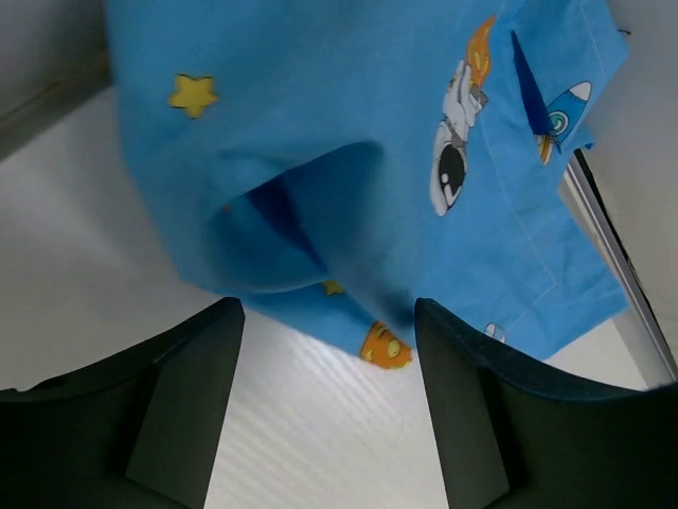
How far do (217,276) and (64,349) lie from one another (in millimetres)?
73

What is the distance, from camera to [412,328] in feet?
0.505

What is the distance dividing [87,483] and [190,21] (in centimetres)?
9.4

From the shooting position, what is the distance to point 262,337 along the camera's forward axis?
17.9 centimetres

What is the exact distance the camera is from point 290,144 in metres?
0.095

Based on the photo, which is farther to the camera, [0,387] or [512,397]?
[0,387]

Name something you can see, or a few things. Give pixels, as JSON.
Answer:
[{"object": "placemat", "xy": [350, 159]}]

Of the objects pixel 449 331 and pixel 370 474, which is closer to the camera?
pixel 449 331

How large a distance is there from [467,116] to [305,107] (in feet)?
0.306

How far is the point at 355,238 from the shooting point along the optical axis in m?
0.119

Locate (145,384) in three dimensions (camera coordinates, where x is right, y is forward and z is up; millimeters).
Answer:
(-37, 77, -23)

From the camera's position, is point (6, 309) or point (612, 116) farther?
point (612, 116)

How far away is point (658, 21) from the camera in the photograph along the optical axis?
0.189 metres

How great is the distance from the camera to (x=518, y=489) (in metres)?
0.069

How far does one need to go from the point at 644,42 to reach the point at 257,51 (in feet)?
0.664

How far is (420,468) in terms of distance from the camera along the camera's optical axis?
22.1 cm

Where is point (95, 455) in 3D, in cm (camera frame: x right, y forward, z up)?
(-3.7, 6.2, -2.9)

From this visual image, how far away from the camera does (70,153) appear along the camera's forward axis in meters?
0.144
